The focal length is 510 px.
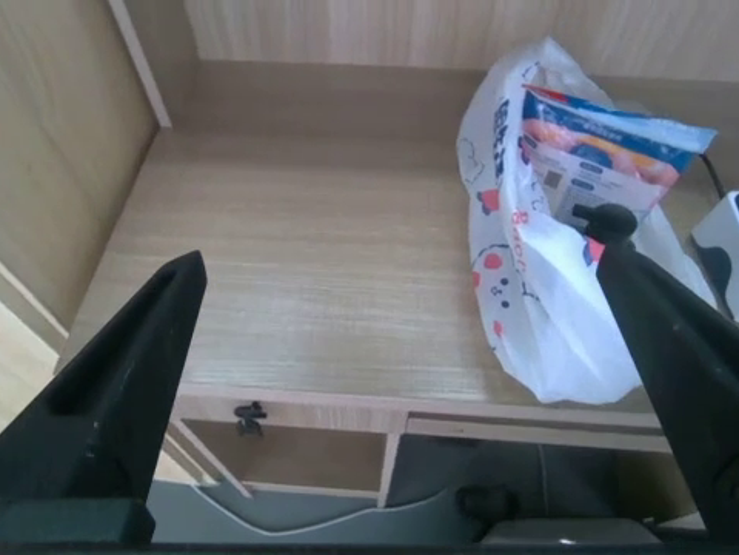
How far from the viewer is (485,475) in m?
1.031

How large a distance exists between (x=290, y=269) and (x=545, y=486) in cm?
80.8

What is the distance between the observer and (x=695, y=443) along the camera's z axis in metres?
0.095

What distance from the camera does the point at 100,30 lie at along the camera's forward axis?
47.5cm

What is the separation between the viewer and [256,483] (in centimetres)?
91.1

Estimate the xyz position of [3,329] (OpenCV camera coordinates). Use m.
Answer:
(-0.328, 0.046, 0.442)

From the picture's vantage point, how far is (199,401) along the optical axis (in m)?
0.472

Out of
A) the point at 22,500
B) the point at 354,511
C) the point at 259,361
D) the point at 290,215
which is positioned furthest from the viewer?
the point at 354,511

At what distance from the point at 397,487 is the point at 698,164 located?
76.0 centimetres

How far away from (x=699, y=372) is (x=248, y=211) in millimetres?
470

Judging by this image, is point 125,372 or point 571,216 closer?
point 125,372

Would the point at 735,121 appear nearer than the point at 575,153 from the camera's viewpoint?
No

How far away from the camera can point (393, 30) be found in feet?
2.058

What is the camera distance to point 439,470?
103.4 centimetres

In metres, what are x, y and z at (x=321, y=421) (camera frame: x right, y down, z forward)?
(-0.051, 0.147, 0.518)

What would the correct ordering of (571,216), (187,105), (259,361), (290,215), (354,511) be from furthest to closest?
(354,511) → (187,105) → (290,215) → (571,216) → (259,361)

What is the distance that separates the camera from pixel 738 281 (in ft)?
1.492

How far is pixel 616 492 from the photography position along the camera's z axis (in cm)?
102.1

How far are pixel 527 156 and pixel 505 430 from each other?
26.5 cm

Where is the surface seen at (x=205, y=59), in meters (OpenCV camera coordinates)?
(-0.216, -0.284, 0.665)

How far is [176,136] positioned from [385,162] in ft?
0.792

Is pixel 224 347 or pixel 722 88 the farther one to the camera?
pixel 722 88

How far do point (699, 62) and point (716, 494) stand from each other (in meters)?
0.720
